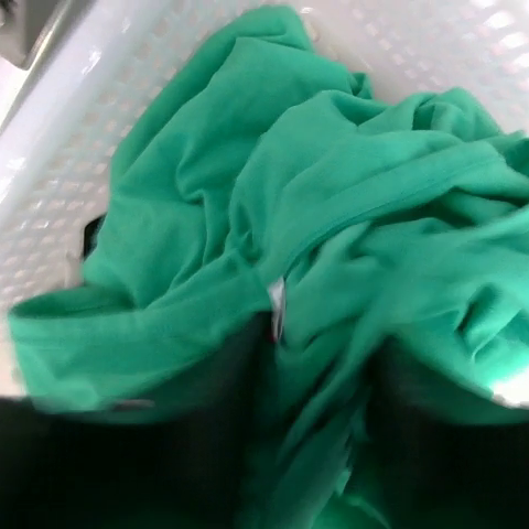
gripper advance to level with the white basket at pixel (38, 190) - 2.0 inches
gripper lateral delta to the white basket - 4.3 inches to the left
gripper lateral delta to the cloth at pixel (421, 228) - 1.2 inches to the right
